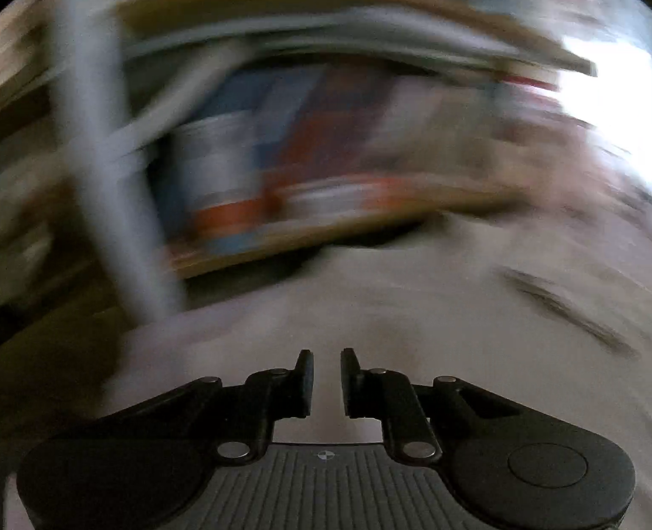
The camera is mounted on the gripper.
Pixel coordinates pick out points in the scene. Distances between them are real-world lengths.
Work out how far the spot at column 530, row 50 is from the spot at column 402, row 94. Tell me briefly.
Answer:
Just about 39.7 centimeters.
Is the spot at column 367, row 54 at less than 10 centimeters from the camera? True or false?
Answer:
false
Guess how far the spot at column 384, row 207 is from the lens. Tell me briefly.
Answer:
It's 38.6 centimeters away.
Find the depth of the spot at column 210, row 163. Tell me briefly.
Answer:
Its depth is about 27.7 centimeters.
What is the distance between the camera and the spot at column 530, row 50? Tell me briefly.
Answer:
46.0 centimeters or so.
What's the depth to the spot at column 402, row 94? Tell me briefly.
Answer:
Depth: 41.5 centimeters.
